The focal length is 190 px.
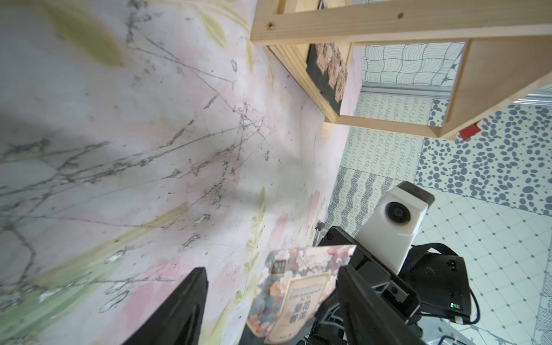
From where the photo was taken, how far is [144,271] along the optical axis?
5.38 inches

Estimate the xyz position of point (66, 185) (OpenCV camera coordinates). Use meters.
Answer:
(-0.098, 0.008, 0.091)

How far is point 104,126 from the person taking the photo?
0.099 metres

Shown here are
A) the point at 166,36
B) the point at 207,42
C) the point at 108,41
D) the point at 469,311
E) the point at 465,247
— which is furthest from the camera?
the point at 465,247

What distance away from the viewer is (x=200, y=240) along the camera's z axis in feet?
0.583

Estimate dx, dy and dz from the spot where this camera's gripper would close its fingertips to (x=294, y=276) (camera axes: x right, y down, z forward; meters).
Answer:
(0.013, 0.011, 0.021)

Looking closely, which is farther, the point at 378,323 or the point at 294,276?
the point at 294,276

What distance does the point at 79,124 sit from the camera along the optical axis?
9.1 cm

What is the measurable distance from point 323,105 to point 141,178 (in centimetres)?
29.1

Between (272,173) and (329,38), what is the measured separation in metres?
0.168

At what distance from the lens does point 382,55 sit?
2.185 ft

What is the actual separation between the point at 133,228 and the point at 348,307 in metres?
0.130

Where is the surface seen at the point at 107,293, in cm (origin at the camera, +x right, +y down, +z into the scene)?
(-10.1, 7.2, 11.8)

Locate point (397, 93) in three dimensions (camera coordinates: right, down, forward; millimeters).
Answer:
(515, -289, 795)

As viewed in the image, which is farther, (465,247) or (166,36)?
(465,247)

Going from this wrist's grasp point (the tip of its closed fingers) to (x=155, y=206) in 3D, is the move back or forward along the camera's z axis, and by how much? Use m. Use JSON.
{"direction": "forward", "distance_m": 0.038}

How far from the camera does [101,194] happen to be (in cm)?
10.4

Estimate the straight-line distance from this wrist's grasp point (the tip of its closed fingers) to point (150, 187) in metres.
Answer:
0.094

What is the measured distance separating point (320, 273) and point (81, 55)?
16.8 centimetres

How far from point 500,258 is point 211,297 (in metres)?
0.852

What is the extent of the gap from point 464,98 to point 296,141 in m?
0.242

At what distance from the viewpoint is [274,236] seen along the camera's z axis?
0.333 meters

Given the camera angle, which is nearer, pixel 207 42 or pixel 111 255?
pixel 111 255

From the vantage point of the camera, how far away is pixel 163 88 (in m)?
0.120

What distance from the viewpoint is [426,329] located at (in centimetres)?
28.2

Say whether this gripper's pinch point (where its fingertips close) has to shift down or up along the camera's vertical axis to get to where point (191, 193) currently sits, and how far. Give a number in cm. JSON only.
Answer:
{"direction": "up", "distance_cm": 3.1}

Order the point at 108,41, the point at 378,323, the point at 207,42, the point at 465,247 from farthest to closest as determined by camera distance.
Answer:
the point at 465,247 → the point at 207,42 → the point at 108,41 → the point at 378,323
